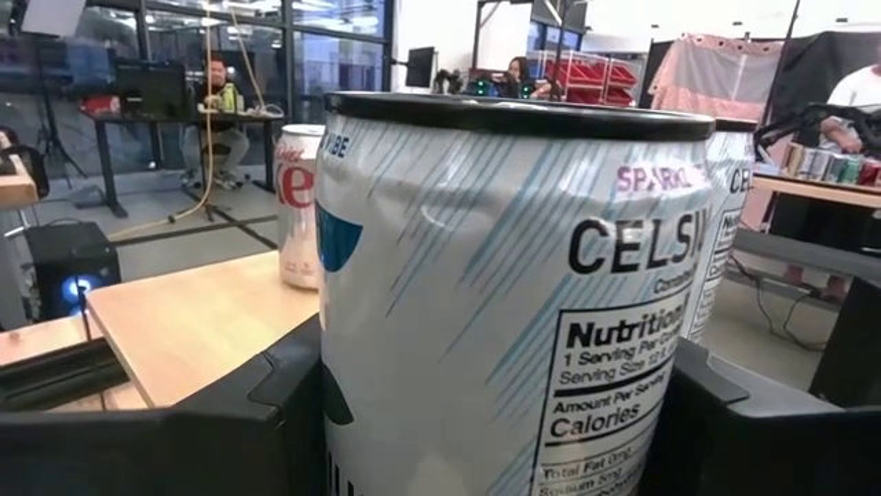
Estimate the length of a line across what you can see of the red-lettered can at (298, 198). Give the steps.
Actual size ≈ 12.2 cm
Endpoints: (296, 287), (300, 124)
Apparent size = √((300 - 296)² + (287 - 124)²) = 163 px
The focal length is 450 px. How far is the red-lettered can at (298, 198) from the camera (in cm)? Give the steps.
Distance from the camera = focal length · actual size / apparent size = 450 · 12.2 / 163 = 33.7 cm
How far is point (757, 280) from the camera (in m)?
2.35
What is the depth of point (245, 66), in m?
3.93
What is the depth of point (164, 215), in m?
3.33
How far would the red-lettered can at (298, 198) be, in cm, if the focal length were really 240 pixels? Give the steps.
Distance from the camera = focal length · actual size / apparent size = 240 · 12.2 / 163 = 18.0 cm
